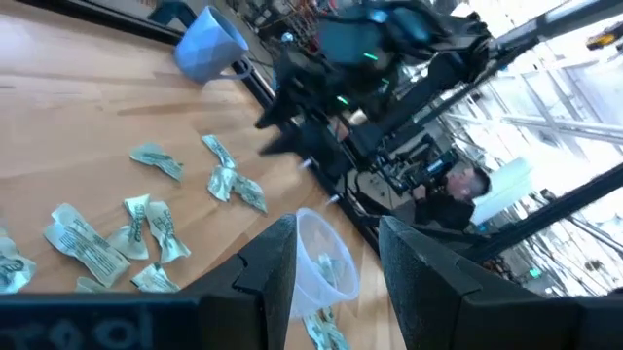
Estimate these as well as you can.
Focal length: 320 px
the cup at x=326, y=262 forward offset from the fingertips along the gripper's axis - 9.0in.
